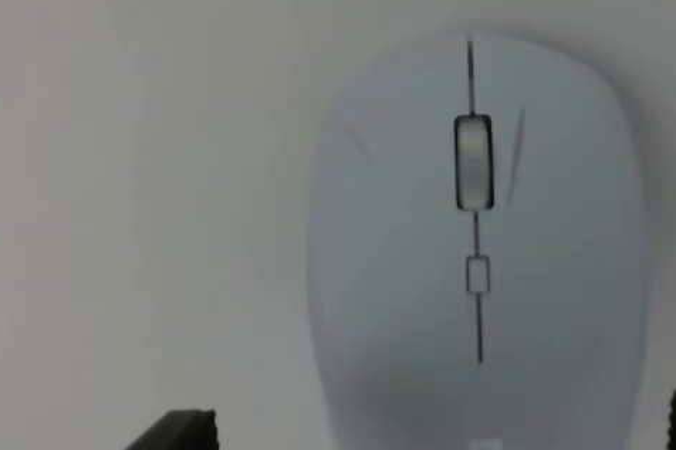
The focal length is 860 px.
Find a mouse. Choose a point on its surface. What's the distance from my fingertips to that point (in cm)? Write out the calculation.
Where the fingertips would meet: at (466, 415), depth ≈ 12.4 cm
Mouse: at (476, 286), depth ≈ 13.9 cm
Ahead = object depth - fingertip depth = 13.9 - 12.4 = 1.5 cm
Right of the fingertips ≈ 0.2 cm
Down from the fingertips ≈ -1.7 cm
Straight-line distance = sqrt(ahead^2 + right^2 + down^2) = sqrt(1.5^2 + 0.2^2 + (-1.7)^2) = 2.3 cm
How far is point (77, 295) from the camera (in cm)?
17.0
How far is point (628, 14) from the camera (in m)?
0.155
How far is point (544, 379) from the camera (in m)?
0.141
